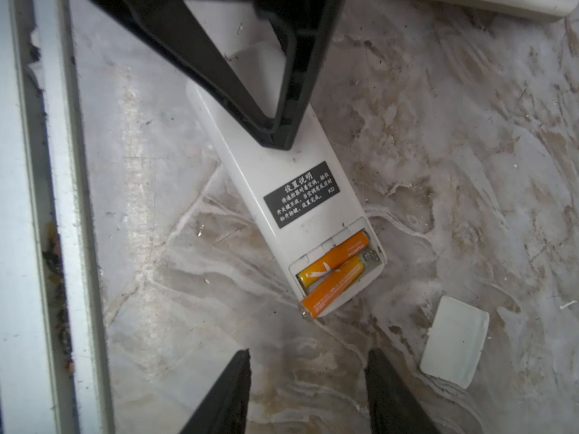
Q: More than 10 in between the camera and the white remote control at (277, 171)?
A: No
Q: In this photo, does the metal rail at (12, 224) lie less than 2.6 in from the point the shot was taken from?
A: No
Q: Given the loose white battery cover at (453, 343) and the surface at (65, 86), return the one closer to the camera. Tell me briefly.
A: Closer: the surface at (65, 86)
Q: Which is further off, the surface at (310, 275) or the surface at (459, 373)? Tell me briefly.
A: It's the surface at (459, 373).
Q: What's the straight distance from the white remote control at (277, 171) over to the surface at (149, 142) in inches? Tell me briefly.
A: roughly 2.6 in
Q: Where along the depth axis is the surface at (149, 142), counting from the camera in inches? Tell me briefly.
A: The camera is 5.5 in from the surface at (149, 142).
